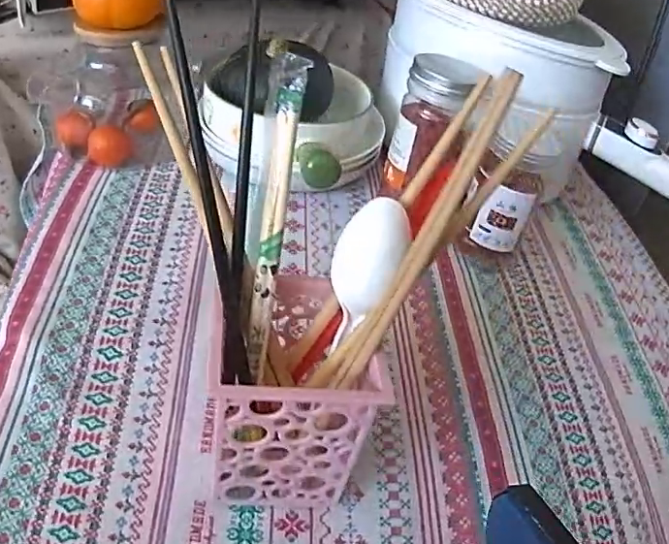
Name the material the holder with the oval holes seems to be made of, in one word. Plastic
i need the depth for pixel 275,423 About 249 mm.
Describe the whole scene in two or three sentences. A table is covered with a cloth striped in pink, green and white patterns, and a pink holder with chopsticks and a white spoon stands near the middle. Behind it are stacked white dishes with a dark green round item, a small green fruit, and two jars with reddish contents. A clear container with orange-red fruit sits at the back left, and a large white pot-like appliance with a handle is at the back right.
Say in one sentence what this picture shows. A holder full of chopsticks and a spoon stands on a patterned tablecloth, with jars, dishes and some produce behind it.
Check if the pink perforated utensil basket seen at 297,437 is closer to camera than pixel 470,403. Yep.
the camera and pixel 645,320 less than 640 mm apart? Yep.
